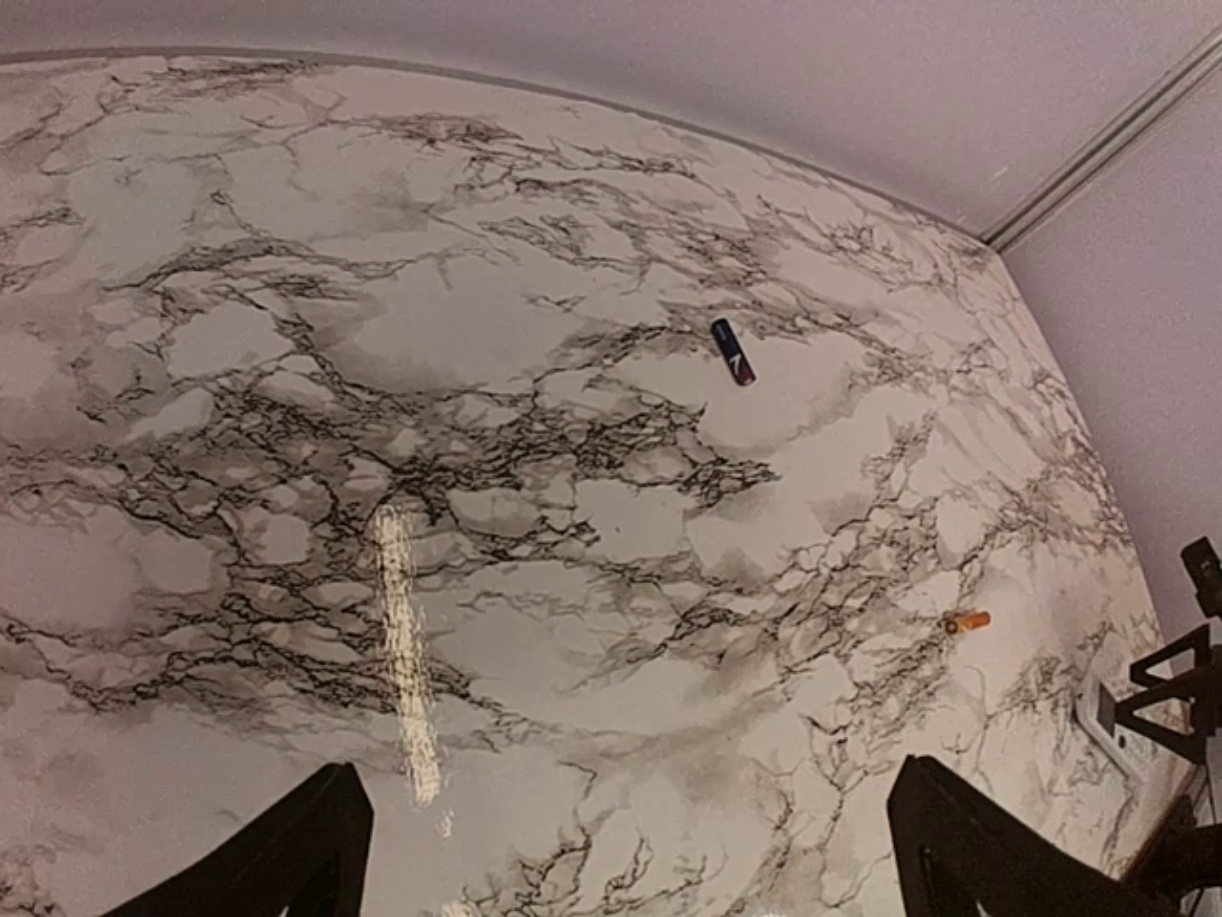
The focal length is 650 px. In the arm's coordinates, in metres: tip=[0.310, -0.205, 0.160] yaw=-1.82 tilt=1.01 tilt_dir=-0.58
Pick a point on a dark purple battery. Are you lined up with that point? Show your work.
Dark purple battery: at (728, 342)
Where the gripper would land if lowered straight down: (445, 797)
Error right in the image ~ 0.139 m
Error up in the image ~ 0.251 m
Image right, in the arm's axes = (cos(yaw), sin(yaw)) = (cos(-1.82), sin(-1.82)) = (-0.247, -0.969)
Image up, in the arm's axes = (-sin(yaw), cos(yaw)) = (0.969, -0.247)
Move = error right * image right + error up * image up = 0.139 * (-0.247, -0.969) + 0.251 * (0.969, -0.247) = (0.209, -0.197) m
Goal = tip + move = (0.310, -0.205) + (0.209, -0.197) = (0.519, -0.402) m
Distance to move = sqrt(0.209**2 + (-0.197)**2) = 0.287 m
Lined up (within 0.02 m)? 0.287 >= 0.02, so no
